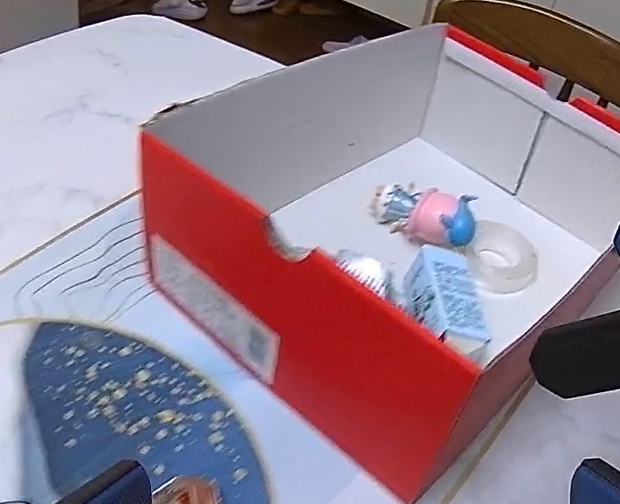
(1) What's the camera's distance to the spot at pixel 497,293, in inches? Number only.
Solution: 16.0
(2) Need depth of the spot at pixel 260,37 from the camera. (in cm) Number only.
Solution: 221.8
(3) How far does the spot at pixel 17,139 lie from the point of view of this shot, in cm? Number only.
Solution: 47.6
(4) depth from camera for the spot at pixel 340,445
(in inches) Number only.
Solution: 11.9
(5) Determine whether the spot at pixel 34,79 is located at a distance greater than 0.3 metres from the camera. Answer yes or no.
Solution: yes
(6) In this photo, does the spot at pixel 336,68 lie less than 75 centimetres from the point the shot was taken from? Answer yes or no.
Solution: yes
